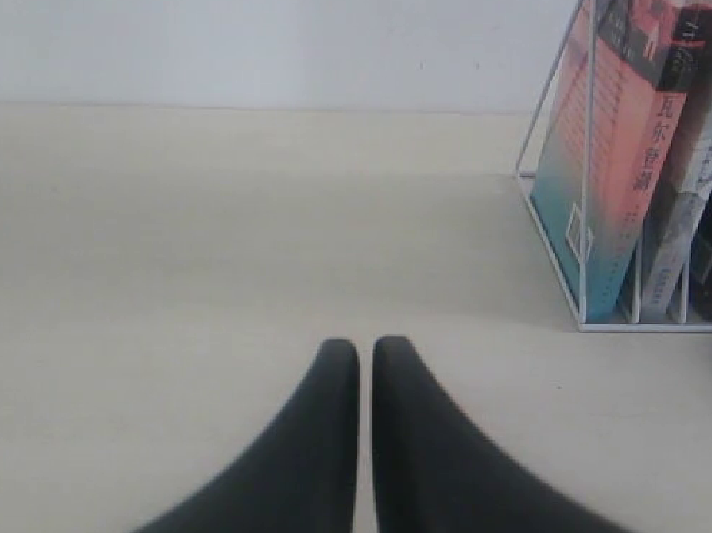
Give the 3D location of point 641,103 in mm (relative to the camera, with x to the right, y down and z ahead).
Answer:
(156, -89, 380)

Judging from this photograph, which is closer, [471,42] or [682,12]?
[682,12]

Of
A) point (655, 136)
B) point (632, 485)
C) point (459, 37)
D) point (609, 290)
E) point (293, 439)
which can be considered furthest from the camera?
point (459, 37)

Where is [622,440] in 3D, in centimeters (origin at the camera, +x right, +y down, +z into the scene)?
(13.5, 8.8, 36.0)

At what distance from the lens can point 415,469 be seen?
7.7 cm

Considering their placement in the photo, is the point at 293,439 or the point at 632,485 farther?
the point at 632,485

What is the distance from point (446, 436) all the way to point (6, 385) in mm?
359

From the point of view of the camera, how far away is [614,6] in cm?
41.3

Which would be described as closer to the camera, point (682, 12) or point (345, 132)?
point (682, 12)

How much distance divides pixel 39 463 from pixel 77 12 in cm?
44.1

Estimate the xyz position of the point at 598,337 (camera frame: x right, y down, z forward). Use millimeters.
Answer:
(146, 43, 425)

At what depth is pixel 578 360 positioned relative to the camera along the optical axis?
1.339 feet

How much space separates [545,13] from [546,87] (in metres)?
0.099

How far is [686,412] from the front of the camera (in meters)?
0.377

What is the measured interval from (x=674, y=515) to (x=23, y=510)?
11.47 inches

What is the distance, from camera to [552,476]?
34.3 centimetres

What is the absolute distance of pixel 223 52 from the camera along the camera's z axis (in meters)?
0.649

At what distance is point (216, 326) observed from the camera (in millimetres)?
425

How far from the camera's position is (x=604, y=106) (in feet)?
1.395

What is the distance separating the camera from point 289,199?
0.543 metres

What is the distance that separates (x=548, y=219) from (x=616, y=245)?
3.89 inches

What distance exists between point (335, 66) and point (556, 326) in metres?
0.348

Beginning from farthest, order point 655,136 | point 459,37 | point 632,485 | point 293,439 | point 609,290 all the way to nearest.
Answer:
1. point 459,37
2. point 609,290
3. point 655,136
4. point 632,485
5. point 293,439
